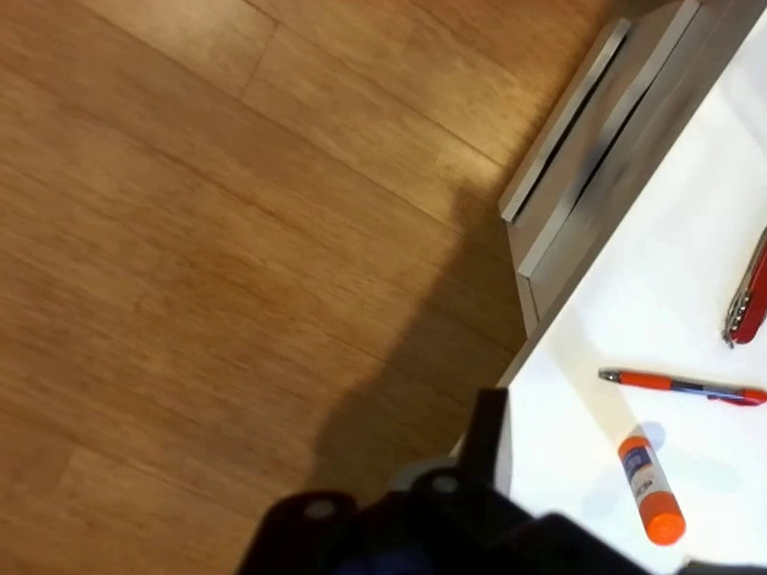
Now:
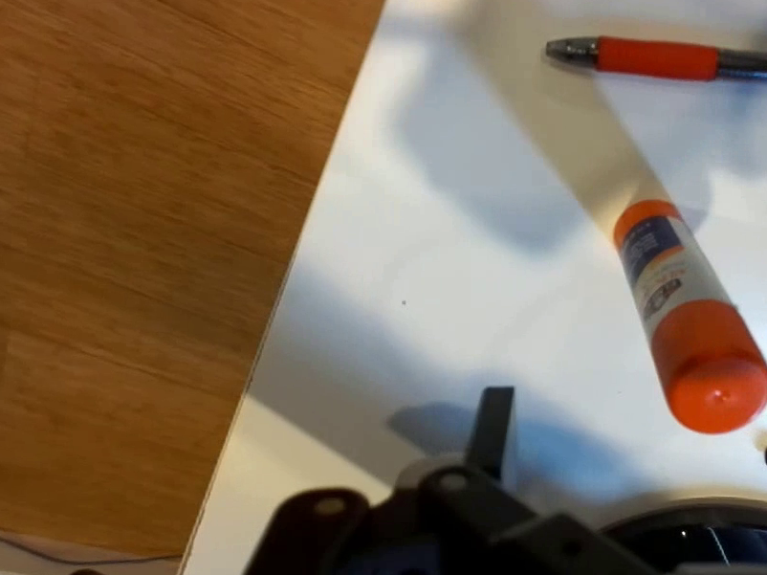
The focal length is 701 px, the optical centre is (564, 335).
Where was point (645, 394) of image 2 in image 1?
[625, 530]
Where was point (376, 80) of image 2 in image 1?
[522, 379]
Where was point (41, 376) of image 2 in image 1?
[91, 486]
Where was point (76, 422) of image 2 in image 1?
[109, 528]
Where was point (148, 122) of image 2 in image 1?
[238, 294]
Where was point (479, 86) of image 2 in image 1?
[566, 383]
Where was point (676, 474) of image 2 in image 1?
hidden
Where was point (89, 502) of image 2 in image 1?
out of view
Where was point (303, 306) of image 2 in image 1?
hidden
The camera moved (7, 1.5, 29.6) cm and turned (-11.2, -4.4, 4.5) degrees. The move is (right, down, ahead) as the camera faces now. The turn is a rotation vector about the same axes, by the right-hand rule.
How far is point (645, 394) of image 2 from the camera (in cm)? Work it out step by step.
Match in image 1: (625, 530)
Lens distortion: small
With the camera's turn undone = (625, 530) rotated by (11.2, 4.4, -4.5) degrees = (686, 382)
Shift in x = 686 - 645 = 41 px
Pixels from centre = 686 - 564 = 122 px
Depth = (focal length * move right - pixels from centre * move ahead) / shift = (701 * 7 - 122 * 29.6) / 41 = (4907 - 3611.2) / 41 = 1295.8 / 41 = 31.6 cm
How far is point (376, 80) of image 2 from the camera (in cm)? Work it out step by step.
Match in image 1: (522, 379)
Lens distortion: small
With the camera's turn undone = (522, 379) rotated by (11.2, 4.4, -4.5) degrees = (574, 243)
Shift in x = 574 - 376 = 198 px
Pixels from centre = 574 - 564 = 10 px
Depth = (focal length * move right - pixels from centre * move ahead) / shift = (701 * 7 - 10 * 29.6) / 198 = (4907 - 296) / 198 = 4611 / 198 = 23.3 cm
